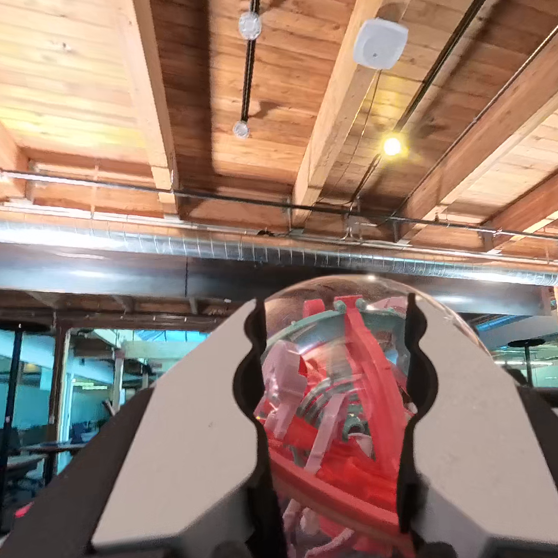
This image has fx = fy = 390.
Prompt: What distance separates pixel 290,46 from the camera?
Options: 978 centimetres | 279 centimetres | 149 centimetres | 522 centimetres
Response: 279 centimetres

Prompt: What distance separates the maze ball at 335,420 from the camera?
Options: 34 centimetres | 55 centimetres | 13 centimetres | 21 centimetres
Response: 13 centimetres

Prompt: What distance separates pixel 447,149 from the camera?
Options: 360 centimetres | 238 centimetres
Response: 360 centimetres

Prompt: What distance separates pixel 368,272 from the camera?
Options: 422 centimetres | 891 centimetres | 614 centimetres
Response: 422 centimetres

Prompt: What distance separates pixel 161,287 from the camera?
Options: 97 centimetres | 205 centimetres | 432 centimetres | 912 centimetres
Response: 432 centimetres

